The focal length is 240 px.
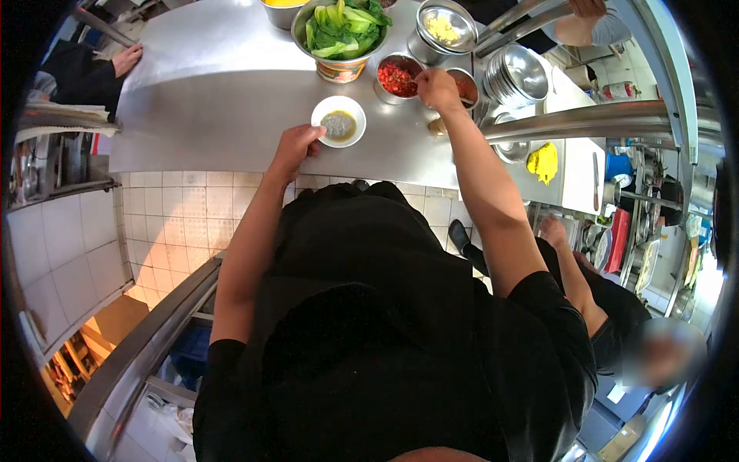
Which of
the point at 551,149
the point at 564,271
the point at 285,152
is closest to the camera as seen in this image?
the point at 285,152

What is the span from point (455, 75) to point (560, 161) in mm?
586

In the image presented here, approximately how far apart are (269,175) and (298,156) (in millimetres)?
62

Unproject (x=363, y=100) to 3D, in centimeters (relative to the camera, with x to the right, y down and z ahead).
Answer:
(-1.9, -31.5, 57.9)

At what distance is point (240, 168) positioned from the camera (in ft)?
4.16

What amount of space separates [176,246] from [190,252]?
0.444 feet

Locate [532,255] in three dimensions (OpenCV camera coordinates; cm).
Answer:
(22.3, 5.1, 26.8)

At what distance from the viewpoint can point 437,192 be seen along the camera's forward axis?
1.52 meters

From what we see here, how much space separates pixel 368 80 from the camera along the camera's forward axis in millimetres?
528

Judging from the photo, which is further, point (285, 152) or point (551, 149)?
point (551, 149)

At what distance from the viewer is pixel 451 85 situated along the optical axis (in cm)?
38.9

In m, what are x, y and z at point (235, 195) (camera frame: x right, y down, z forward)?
(-0.820, -0.141, 1.274)

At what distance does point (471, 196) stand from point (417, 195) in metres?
1.16

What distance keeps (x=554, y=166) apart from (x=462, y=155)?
582 mm

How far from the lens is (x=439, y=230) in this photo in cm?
157.7

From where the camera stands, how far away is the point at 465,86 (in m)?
0.54

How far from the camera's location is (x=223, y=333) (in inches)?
9.57

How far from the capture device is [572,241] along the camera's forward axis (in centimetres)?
146.0

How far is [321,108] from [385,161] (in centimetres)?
29.2

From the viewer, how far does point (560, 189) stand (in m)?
0.73

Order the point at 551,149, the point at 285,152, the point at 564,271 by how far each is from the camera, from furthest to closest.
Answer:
the point at 551,149 > the point at 564,271 > the point at 285,152

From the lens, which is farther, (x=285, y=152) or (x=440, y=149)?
(x=440, y=149)
